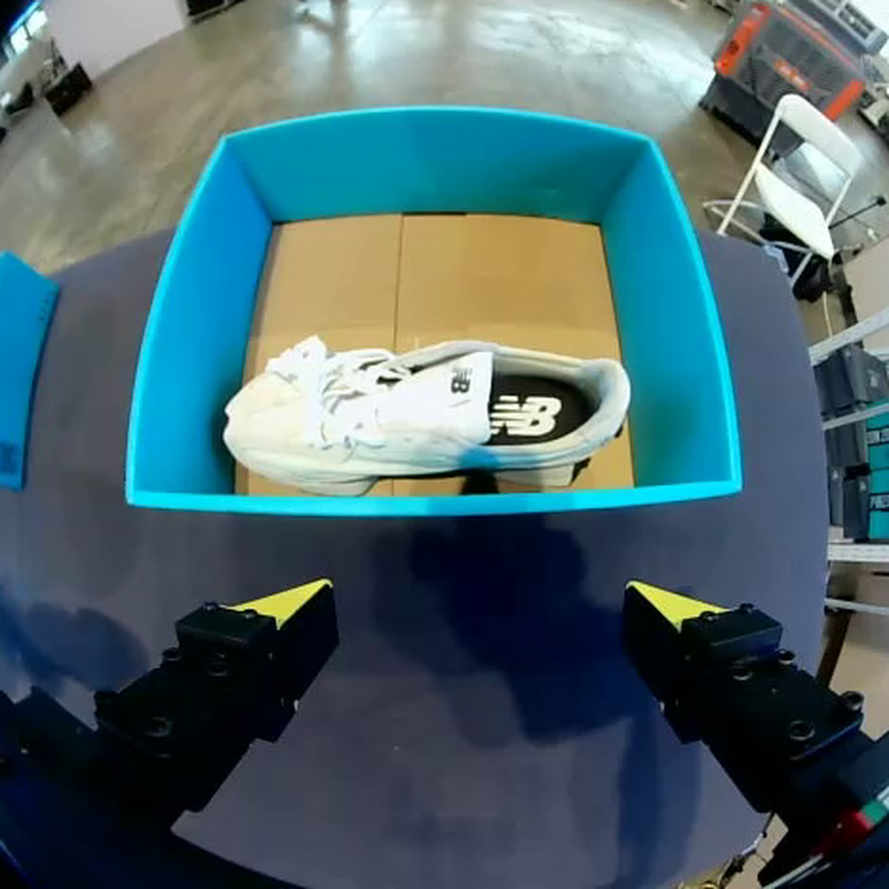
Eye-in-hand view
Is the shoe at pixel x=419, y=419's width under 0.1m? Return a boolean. True
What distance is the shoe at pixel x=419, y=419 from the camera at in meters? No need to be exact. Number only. 0.22
